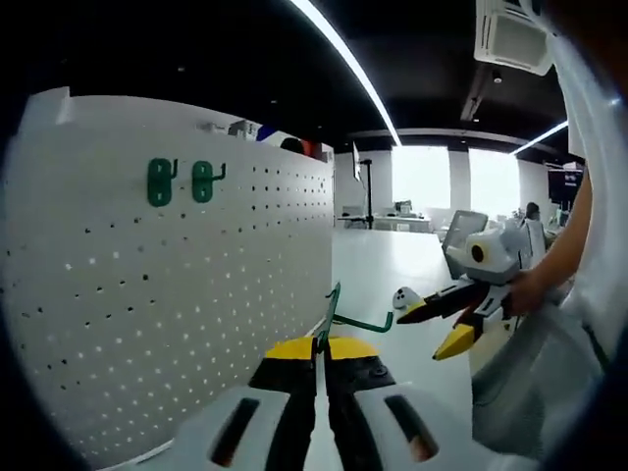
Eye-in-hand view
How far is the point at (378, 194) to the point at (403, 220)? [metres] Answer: 2.143 m
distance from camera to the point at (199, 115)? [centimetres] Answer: 219.4 cm
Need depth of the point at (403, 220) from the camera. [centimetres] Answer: 324.3 cm
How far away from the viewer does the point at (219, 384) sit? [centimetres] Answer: 21.3 cm
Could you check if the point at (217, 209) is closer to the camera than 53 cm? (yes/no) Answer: yes
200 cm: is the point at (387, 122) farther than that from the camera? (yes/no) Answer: yes
